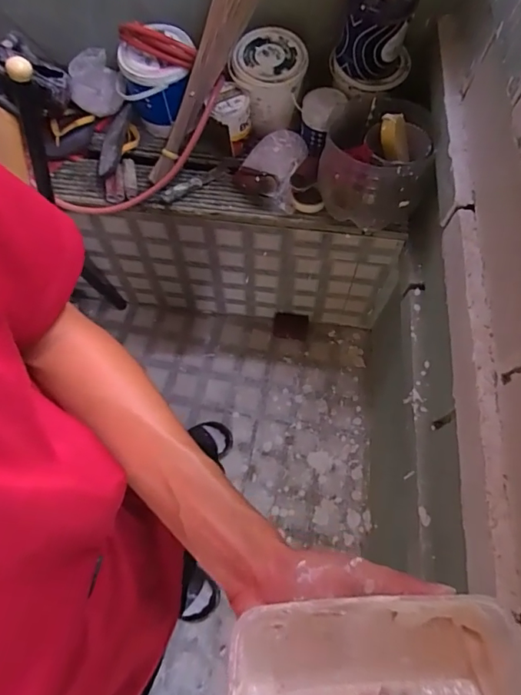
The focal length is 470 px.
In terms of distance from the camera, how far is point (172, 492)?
0.363 m

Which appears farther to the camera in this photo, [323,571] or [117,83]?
[117,83]

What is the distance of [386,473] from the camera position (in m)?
1.391

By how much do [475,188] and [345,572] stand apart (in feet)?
2.351

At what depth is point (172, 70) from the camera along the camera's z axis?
0.994 m

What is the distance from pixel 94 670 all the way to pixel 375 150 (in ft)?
3.176

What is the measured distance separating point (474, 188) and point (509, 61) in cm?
21.6

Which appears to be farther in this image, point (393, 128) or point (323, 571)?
point (393, 128)

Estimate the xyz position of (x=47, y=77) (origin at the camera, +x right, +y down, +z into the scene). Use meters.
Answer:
(-0.446, -0.581, 0.947)

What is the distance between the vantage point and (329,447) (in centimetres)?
143.6

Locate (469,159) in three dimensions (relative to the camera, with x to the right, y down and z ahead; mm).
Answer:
(389, -356, 818)

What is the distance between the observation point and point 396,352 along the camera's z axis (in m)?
1.464

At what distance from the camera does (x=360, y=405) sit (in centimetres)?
147.2

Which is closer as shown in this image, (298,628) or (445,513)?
(298,628)

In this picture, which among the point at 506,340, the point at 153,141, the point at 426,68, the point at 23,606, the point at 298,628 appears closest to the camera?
the point at 23,606

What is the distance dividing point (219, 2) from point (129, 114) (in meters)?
0.340

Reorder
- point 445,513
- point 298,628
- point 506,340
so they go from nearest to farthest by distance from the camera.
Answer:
1. point 298,628
2. point 506,340
3. point 445,513

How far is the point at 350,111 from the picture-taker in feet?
3.173

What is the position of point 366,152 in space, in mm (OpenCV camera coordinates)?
(228, -423, 944)

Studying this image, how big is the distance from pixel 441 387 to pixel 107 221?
0.872m

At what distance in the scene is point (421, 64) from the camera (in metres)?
1.026

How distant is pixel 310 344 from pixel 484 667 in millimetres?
1241

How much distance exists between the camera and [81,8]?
110.1cm
